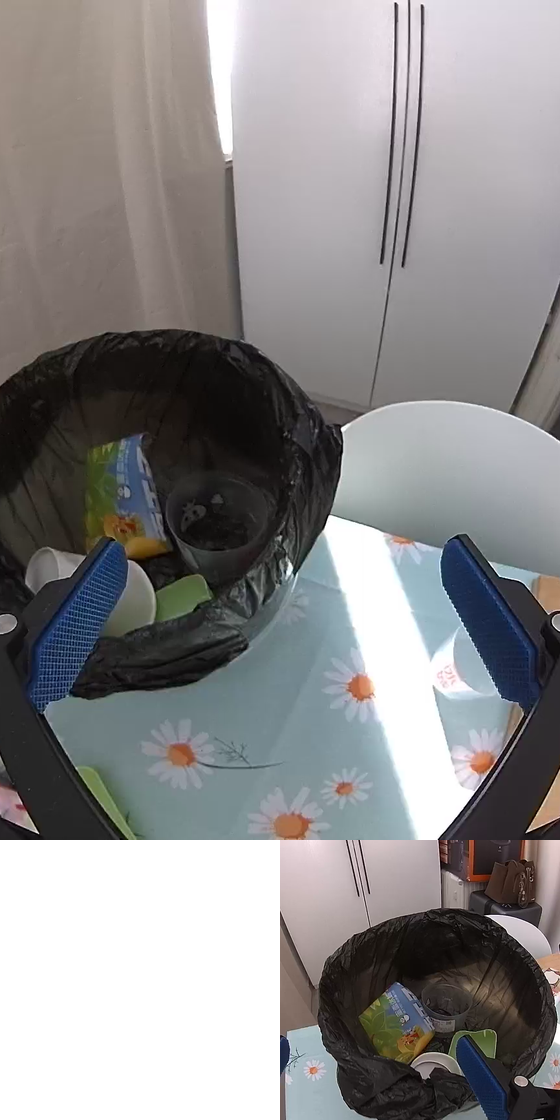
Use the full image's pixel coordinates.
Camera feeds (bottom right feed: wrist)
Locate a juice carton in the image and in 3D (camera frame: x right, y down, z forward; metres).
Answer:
(396,1026), at (-0.031, 0.062, 0.275)

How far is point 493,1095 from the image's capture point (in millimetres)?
74

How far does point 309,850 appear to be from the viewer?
801mm

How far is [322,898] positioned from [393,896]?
421mm

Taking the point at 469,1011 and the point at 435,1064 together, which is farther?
the point at 469,1011

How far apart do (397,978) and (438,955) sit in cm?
7.5

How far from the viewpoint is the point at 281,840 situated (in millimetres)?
691

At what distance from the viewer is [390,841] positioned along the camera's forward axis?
945 mm

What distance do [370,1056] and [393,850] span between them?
115.3 cm

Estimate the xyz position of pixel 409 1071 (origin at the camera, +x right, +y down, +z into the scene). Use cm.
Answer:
(-0.4, 5.8, 12.5)

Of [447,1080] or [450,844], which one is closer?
[447,1080]

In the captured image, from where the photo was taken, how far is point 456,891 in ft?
3.789

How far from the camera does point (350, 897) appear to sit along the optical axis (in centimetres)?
107.5

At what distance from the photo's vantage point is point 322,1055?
317mm

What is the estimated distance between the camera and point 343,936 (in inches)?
48.03

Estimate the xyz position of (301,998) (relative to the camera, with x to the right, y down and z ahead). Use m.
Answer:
(-0.629, 0.103, 0.979)

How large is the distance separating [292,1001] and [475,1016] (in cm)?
86.9

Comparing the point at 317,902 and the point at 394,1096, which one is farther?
the point at 317,902
